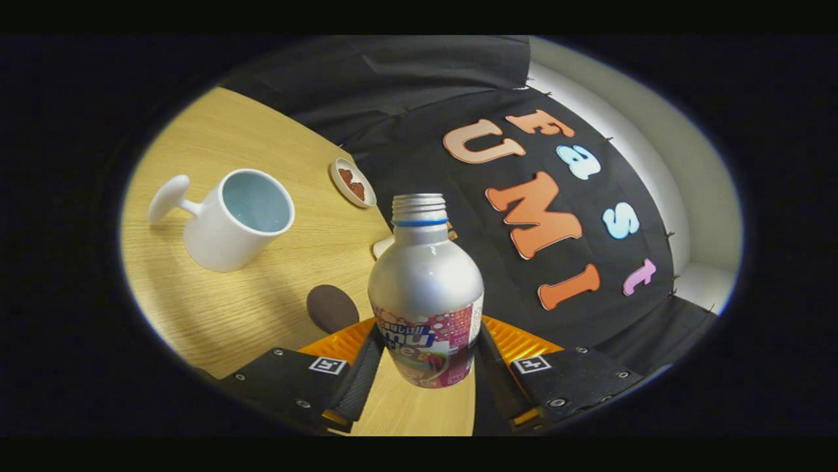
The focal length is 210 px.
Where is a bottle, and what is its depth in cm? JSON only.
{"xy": [426, 288], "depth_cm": 9.8}
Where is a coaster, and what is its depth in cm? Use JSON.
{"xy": [332, 309], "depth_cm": 27.0}
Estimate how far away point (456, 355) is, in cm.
11.2
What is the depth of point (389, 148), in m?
0.851
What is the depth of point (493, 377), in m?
0.086
